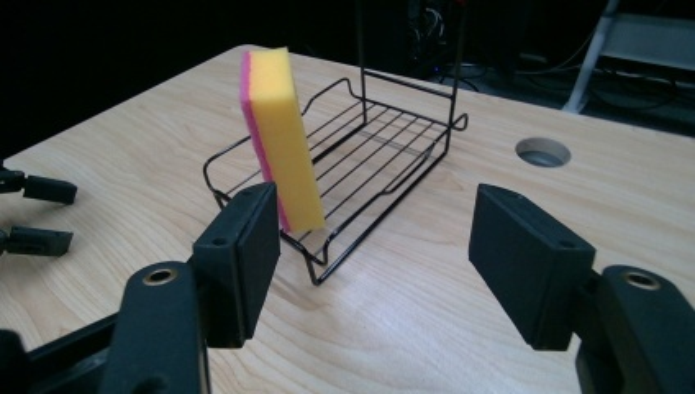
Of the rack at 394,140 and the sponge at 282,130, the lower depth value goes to the sponge.
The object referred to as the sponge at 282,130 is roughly 0.12 meters long.
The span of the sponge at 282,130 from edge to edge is 0.03 meters.
